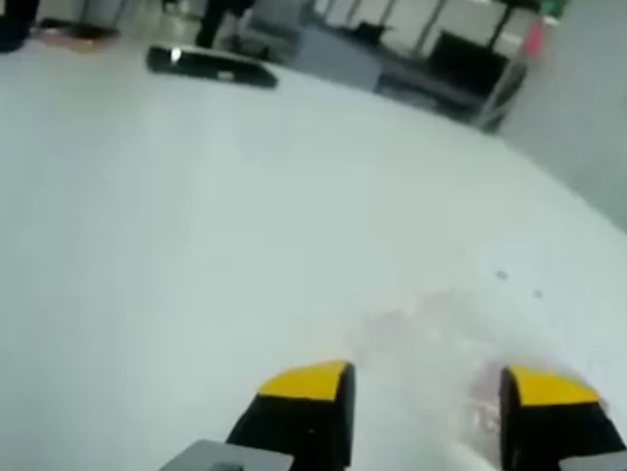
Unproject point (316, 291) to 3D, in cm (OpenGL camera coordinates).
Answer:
(0.1, -2.7, -17.5)

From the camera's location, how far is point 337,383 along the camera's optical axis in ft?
0.304

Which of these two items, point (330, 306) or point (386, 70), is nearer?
point (330, 306)

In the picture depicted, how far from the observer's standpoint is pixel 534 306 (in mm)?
223

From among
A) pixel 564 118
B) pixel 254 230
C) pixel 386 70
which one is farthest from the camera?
pixel 564 118

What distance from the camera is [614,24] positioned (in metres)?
1.717

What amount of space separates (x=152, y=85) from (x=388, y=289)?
293 millimetres

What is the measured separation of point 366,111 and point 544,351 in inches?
17.43

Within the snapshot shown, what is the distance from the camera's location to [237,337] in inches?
5.44

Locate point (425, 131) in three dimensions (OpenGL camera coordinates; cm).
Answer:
(18.6, 17.6, -56.9)

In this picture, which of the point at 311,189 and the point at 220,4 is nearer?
the point at 311,189

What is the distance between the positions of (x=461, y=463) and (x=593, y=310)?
0.234 metres

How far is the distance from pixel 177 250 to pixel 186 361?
0.194 ft

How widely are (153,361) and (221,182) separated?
13.3 cm

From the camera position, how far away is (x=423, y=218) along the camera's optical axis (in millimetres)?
284

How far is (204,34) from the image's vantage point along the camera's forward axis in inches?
22.53

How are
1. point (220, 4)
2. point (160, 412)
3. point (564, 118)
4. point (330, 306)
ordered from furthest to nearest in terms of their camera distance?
point (564, 118)
point (220, 4)
point (330, 306)
point (160, 412)

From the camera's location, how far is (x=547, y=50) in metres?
2.212

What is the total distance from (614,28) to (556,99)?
84.7 centimetres

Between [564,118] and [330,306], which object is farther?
[564,118]

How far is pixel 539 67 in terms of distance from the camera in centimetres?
230.5

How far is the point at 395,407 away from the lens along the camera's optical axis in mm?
131

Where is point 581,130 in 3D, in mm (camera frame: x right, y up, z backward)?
(2051, 814, -2132)
